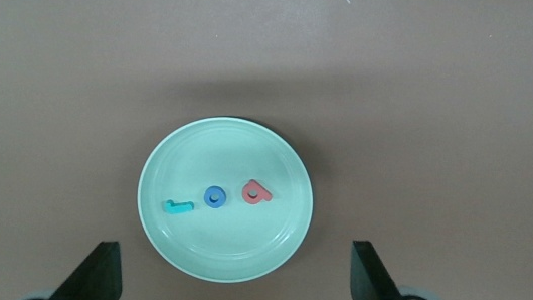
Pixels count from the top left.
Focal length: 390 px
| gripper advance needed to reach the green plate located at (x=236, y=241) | 0.297 m |
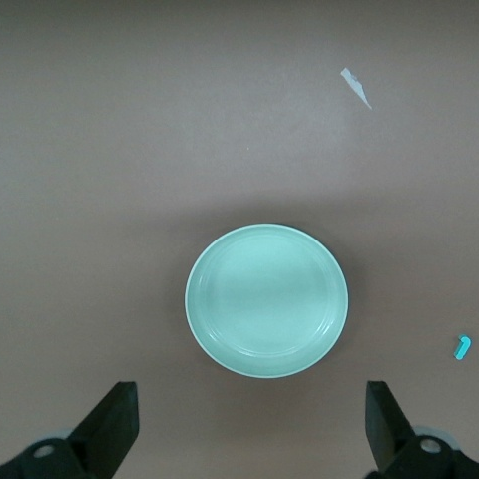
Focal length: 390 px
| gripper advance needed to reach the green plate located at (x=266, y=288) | 0.325 m |
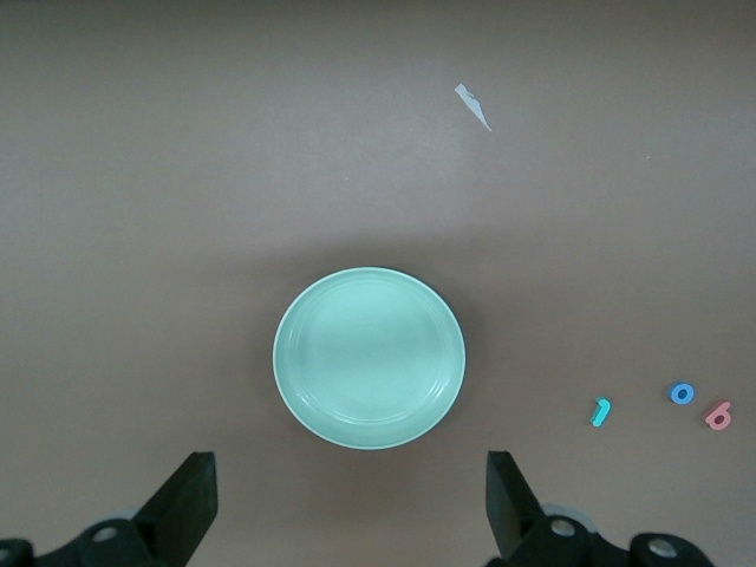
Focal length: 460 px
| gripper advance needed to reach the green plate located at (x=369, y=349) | 0.327 m |
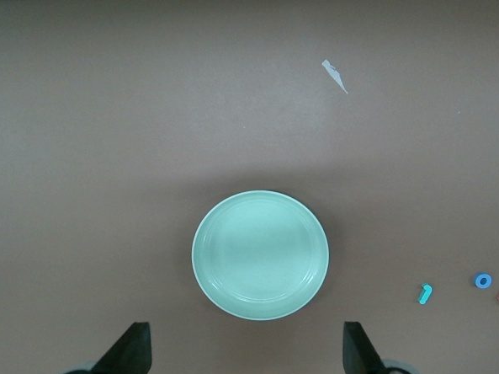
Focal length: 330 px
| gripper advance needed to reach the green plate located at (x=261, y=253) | 0.328 m |
